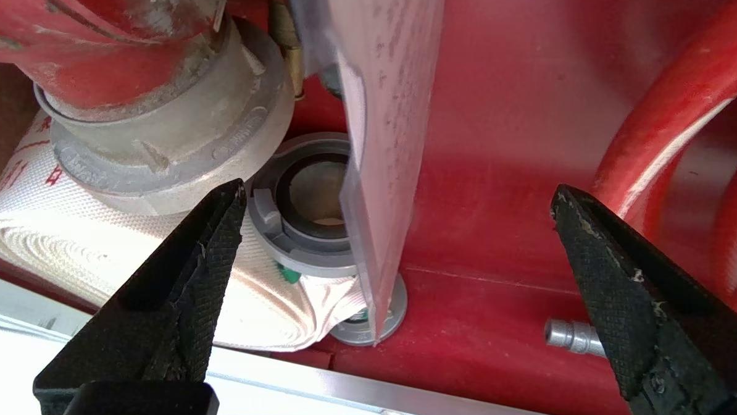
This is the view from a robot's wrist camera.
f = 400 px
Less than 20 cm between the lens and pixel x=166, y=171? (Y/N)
Y

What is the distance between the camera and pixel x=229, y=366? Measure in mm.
422 mm

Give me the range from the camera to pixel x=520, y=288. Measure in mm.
489 mm

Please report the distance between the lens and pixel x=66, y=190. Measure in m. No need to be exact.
0.21 m

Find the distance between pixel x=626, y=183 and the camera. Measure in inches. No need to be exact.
5 in

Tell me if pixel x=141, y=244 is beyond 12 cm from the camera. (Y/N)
Y

